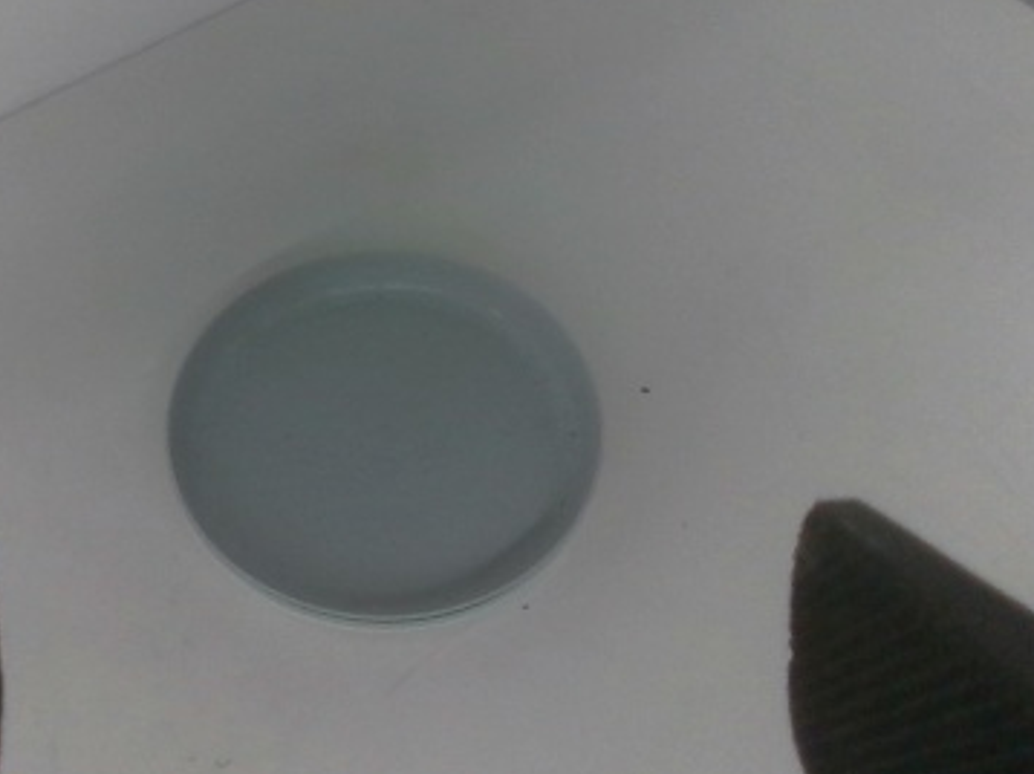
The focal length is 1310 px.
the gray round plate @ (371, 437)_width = 19.0 centimeters
